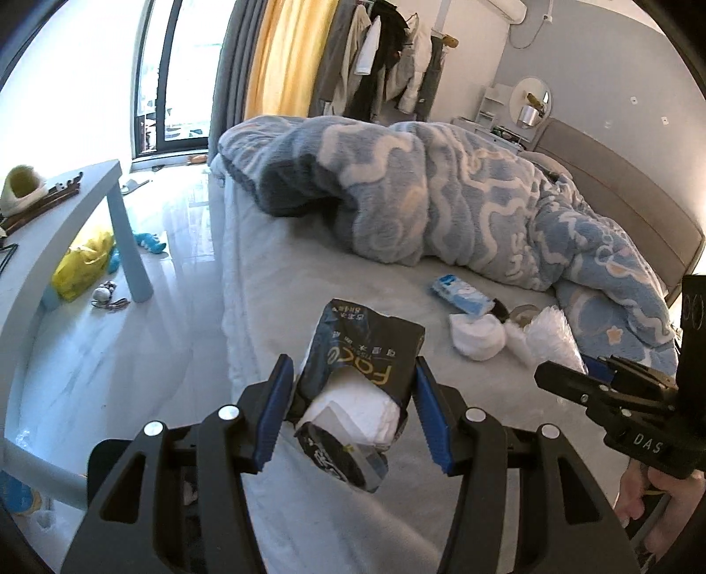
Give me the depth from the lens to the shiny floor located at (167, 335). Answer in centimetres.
It's 64.1 centimetres away.

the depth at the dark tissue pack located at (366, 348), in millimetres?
Maybe 116 millimetres.

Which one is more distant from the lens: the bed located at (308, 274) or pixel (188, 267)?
I'd go with pixel (188, 267).

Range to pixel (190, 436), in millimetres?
About 66 millimetres from the camera.

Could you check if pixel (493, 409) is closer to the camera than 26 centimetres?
Yes

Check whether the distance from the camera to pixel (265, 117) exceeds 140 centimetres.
No

